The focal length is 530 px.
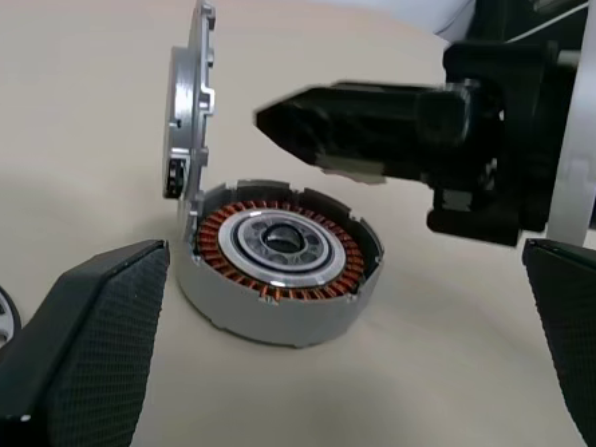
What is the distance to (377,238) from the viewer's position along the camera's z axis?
25.0cm

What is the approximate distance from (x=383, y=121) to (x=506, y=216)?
0.146 ft

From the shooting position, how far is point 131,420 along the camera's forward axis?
3.31 inches

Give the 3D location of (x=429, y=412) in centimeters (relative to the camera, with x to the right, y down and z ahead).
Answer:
(5.1, 7.4, 20.6)

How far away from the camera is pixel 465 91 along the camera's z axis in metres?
0.132

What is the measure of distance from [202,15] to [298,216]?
112 millimetres

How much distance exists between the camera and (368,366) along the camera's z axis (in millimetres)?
220

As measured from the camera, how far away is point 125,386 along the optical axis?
80 mm

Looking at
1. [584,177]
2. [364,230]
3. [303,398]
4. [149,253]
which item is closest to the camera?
[149,253]

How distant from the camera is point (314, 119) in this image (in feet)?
0.573

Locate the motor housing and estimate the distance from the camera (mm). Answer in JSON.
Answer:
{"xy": [279, 258], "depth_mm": 229}

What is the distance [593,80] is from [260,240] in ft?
0.493

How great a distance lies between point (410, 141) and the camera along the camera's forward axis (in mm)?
152

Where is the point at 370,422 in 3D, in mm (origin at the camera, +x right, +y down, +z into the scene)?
(27, 74, 197)

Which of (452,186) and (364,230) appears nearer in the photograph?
(452,186)

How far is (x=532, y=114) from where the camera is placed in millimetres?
131

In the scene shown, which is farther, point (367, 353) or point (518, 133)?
point (367, 353)
